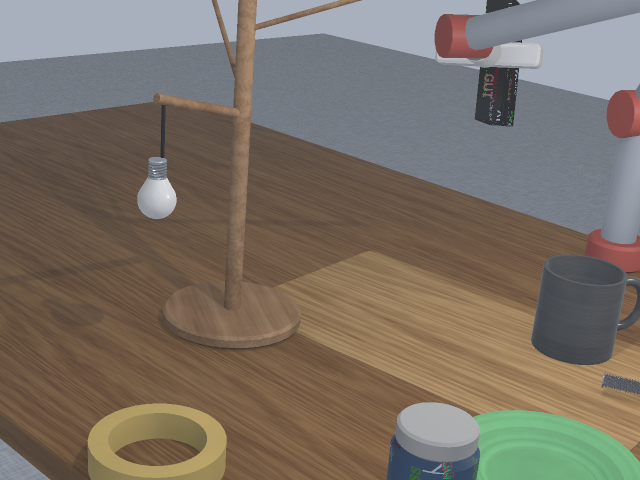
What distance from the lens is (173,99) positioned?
2.936 feet

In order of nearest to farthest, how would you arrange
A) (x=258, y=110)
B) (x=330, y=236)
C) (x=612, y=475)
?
(x=612, y=475) → (x=330, y=236) → (x=258, y=110)

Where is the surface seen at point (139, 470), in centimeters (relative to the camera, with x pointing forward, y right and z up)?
(74.0, -13.2, -16.9)

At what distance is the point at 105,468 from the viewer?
743 millimetres

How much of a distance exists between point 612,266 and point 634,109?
0.242 metres

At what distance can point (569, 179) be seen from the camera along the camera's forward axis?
414.7 cm

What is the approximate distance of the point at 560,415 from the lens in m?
0.909

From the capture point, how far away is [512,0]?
1.514m

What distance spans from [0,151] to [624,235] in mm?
920

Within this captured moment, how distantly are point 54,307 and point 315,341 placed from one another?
273mm

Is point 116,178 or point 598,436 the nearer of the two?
point 598,436

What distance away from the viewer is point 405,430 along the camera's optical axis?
67.0 centimetres

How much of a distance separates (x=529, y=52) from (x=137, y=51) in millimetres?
4835

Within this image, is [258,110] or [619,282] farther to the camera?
[258,110]

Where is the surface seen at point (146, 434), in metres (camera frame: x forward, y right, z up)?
(0.821, -0.141, -0.158)

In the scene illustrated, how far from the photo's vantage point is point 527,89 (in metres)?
5.831

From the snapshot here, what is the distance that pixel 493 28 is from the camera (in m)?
1.281
